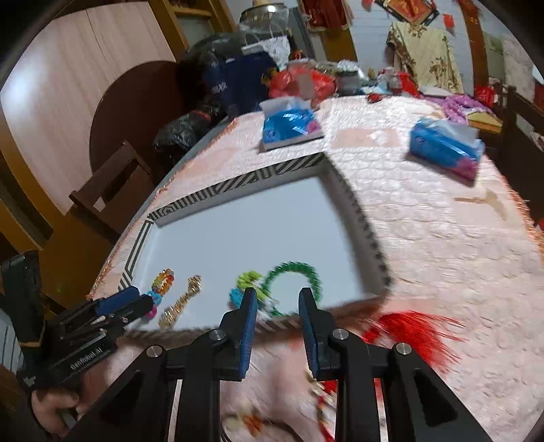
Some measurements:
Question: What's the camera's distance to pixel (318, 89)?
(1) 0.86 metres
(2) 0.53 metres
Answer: (2)

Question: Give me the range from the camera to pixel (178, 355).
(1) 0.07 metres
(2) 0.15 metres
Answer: (1)

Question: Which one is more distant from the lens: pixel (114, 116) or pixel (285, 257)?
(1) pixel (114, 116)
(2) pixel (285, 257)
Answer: (1)

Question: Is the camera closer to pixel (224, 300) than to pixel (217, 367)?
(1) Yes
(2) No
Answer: (2)

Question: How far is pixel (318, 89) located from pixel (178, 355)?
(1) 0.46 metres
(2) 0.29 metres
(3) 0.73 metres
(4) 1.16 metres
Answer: (3)

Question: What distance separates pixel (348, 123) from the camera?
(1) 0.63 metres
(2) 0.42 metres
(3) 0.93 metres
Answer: (2)

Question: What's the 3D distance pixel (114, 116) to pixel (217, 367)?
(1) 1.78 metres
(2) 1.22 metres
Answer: (2)

